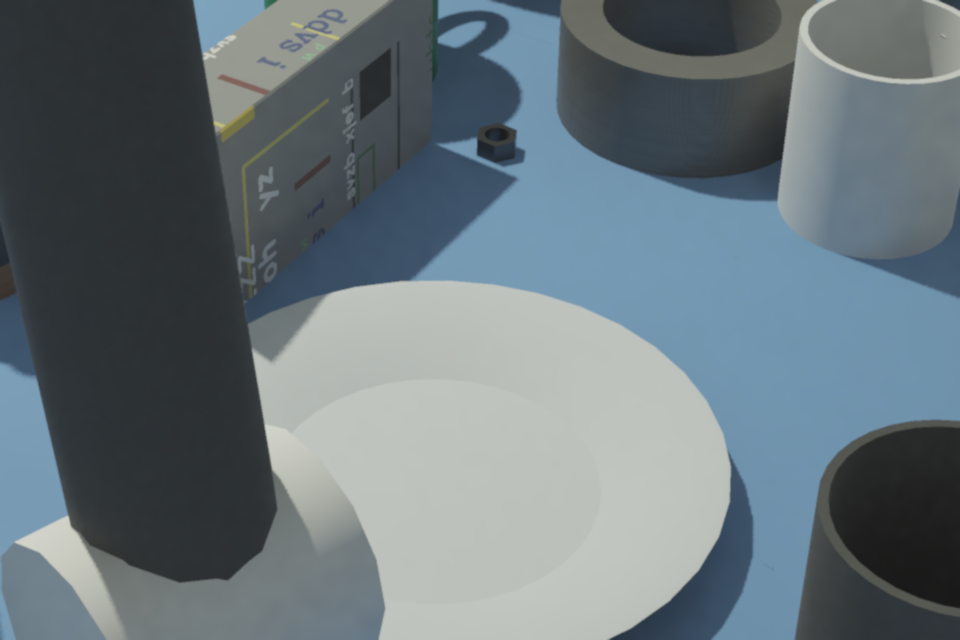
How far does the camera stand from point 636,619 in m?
0.651

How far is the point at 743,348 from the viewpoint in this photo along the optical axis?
0.786 meters

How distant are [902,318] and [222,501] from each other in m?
0.373

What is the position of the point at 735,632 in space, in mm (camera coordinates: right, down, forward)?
(82, 100, 671)

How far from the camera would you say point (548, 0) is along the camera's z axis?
0.993m

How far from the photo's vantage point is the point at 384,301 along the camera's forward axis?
30.70 inches

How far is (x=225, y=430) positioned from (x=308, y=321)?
0.885 ft

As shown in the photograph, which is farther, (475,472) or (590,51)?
(590,51)

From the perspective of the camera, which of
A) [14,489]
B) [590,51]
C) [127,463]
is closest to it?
[127,463]

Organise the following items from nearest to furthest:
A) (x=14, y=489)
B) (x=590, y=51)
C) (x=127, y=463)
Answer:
(x=127, y=463) → (x=14, y=489) → (x=590, y=51)

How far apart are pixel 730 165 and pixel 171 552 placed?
42.5cm

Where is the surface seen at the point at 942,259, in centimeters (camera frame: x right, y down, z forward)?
(18.4, -2.4, 83.4)

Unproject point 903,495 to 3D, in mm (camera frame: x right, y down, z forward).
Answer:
(123, 51, 610)

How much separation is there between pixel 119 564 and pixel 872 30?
45.3 centimetres

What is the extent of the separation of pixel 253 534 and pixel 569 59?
1.343 feet

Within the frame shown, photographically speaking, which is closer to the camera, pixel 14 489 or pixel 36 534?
pixel 36 534

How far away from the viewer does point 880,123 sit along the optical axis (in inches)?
31.31

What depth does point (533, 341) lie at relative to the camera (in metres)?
0.768

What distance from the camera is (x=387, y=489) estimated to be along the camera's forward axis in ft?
2.345

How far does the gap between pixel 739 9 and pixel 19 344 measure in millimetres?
351

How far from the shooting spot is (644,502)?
703 millimetres

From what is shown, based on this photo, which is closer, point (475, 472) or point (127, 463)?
point (127, 463)

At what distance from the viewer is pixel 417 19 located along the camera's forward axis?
84.7 centimetres
